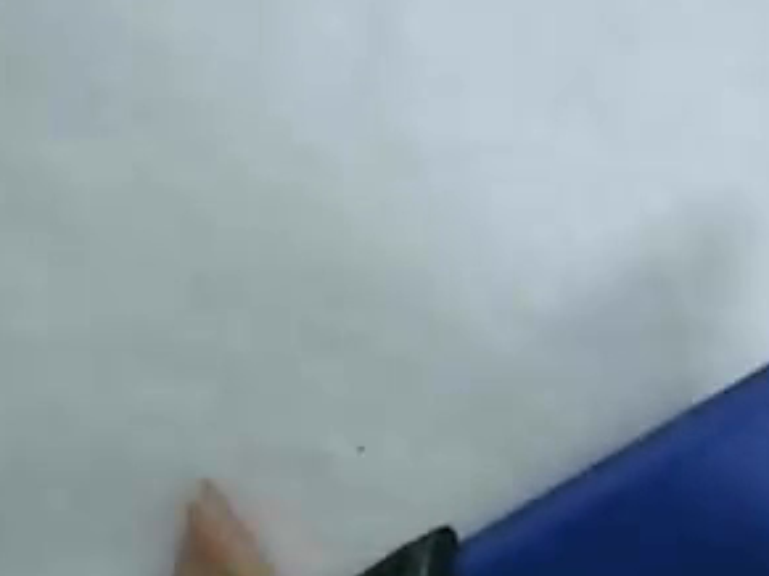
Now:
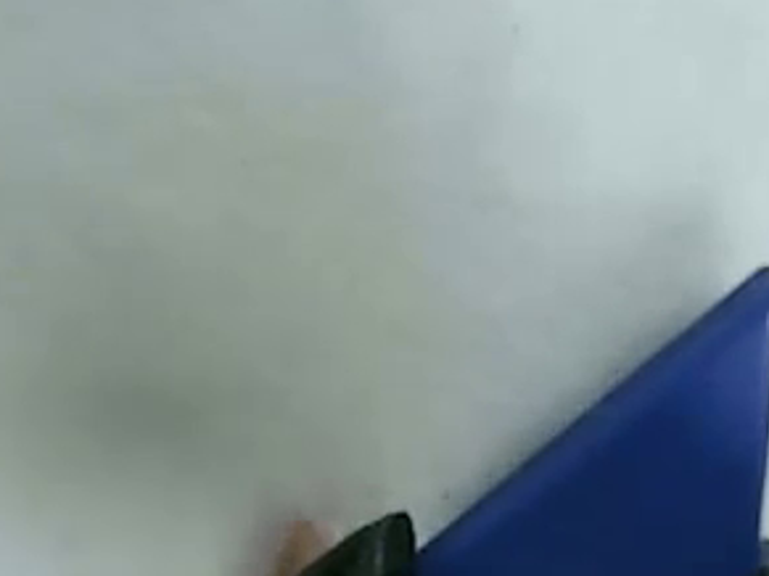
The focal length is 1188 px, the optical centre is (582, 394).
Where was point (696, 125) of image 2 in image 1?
[580, 52]
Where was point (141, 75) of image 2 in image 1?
[50, 30]
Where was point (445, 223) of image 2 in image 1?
[349, 162]
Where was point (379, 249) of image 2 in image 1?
[285, 193]
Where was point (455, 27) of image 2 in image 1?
out of view
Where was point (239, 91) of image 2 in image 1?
[145, 41]
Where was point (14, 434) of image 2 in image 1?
out of view
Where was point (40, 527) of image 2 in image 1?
out of view
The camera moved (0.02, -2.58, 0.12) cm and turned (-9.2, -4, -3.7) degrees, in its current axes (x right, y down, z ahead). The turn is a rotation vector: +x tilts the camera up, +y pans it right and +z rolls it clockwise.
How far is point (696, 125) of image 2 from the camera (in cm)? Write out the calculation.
Same point in image 1: (580, 52)
Lens distortion: small
Corrected for the turn = (580, 52) rotated by (9.2, 4, 3.7) degrees = (696, -165)
Shift in y = -165 - 125 = -290 px
Pixels from centre = -165 - 394 = -559 px
Depth = (focal length * move down - pixels from centre * move ahead) / shift = (1188 * (-2.58) - (-559) * 0.12) / (-290) = (-3065.04 - (-67.08)) / (-290) = -2997.96 / (-290) = 10.3 cm
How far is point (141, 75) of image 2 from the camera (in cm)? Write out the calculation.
Same point in image 1: (50, 30)
Lens distortion: small
Corrected for the turn = (50, 30) rotated by (9.2, 4, 3.7) degrees = (147, -211)
Shift in y = -211 - 75 = -286 px
Pixels from centre = -211 - 394 = -605 px
Depth = (focal length * move down - pixels from centre * move ahead) / shift = (1188 * (-2.58) - (-605) * 0.12) / (-286) = (-3065.04 - (-72.6)) / (-286) = -2992.44 / (-286) = 10.5 cm
